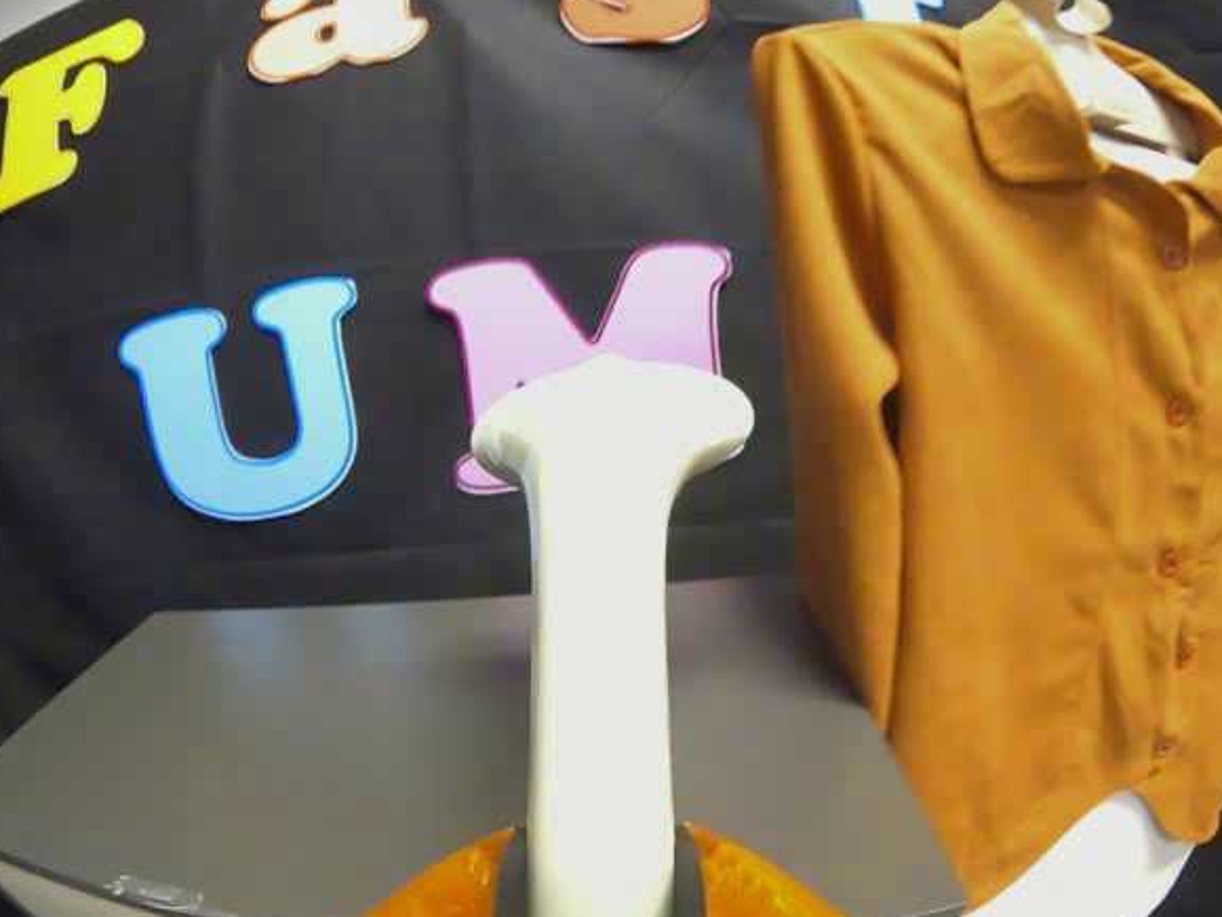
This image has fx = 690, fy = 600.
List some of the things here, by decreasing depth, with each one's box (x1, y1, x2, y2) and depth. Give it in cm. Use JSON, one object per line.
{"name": "pink letter M", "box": [428, 242, 731, 493], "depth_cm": 80.3}
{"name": "blue letter U", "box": [118, 276, 358, 521], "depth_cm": 73.1}

